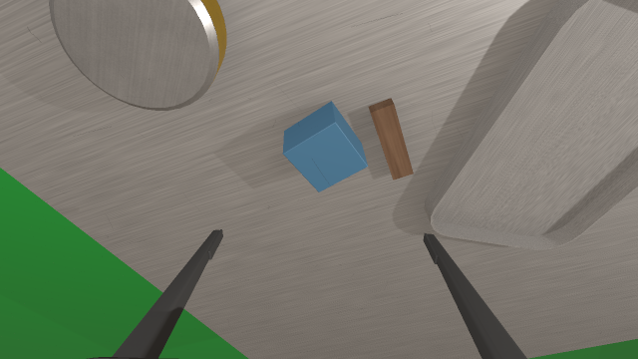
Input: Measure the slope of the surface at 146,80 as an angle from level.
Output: 0 degrees.
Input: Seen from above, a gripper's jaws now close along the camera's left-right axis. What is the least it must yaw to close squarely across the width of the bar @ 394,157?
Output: 19 degrees.
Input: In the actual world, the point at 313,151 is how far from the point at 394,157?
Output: 7cm.
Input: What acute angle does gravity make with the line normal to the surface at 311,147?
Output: 0 degrees.
